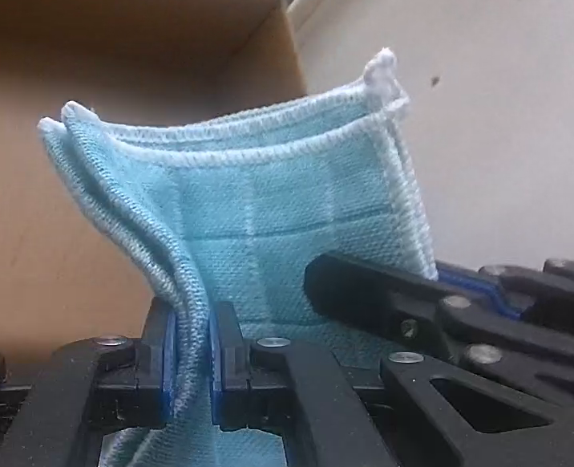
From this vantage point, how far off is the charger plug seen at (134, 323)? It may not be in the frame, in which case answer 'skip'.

skip

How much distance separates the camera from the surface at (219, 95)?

Approximately 0.484 m

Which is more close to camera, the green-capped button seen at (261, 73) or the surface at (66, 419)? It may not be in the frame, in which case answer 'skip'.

skip

